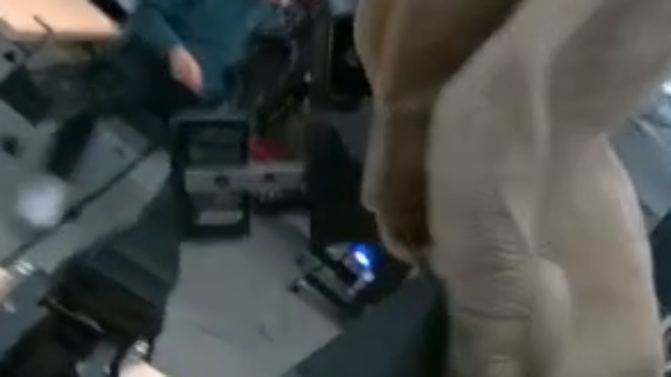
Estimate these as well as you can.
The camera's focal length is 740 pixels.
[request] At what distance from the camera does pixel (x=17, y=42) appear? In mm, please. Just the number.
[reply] 1880
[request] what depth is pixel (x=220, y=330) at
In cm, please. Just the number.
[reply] 327.8
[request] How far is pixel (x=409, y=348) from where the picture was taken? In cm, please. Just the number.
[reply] 8.1
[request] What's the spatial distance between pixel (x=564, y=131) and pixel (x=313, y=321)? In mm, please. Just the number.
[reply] 4013
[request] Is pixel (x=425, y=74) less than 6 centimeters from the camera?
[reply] no
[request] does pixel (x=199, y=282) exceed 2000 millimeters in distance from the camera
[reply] yes
